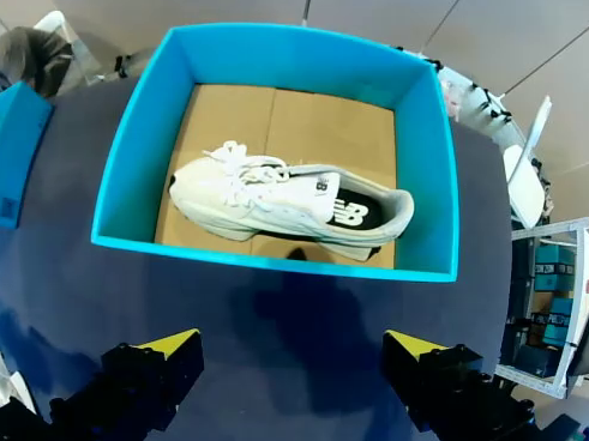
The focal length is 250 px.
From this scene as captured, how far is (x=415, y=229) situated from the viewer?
0.309m

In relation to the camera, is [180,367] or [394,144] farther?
[394,144]

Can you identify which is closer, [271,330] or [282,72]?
[271,330]

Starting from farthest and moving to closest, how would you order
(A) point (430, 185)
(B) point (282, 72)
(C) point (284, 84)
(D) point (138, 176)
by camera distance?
(C) point (284, 84) → (B) point (282, 72) → (A) point (430, 185) → (D) point (138, 176)

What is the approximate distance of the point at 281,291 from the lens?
0.334 m

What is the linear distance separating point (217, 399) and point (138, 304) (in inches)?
7.31

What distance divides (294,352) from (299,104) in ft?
1.253

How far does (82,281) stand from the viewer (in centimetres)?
30.2

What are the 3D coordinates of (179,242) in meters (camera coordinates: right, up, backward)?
(-0.161, -0.029, -0.328)

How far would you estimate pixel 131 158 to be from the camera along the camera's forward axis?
0.240 meters

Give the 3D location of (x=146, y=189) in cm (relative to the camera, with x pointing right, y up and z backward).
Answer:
(-19.3, 4.4, -29.0)

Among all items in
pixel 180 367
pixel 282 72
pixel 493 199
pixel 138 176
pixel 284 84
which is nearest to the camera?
pixel 180 367

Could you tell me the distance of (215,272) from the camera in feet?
1.084

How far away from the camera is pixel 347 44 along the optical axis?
0.278 m

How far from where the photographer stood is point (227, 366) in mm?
306

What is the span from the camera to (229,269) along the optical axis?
333 millimetres

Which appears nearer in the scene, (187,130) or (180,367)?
(180,367)

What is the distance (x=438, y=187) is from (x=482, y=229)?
0.234 metres

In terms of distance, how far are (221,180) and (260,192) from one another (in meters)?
0.054

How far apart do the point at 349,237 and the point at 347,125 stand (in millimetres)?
216

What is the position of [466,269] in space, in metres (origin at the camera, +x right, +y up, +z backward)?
(0.307, -0.080, -0.370)

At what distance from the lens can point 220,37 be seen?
0.273 metres

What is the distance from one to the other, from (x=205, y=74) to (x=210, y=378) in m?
0.476
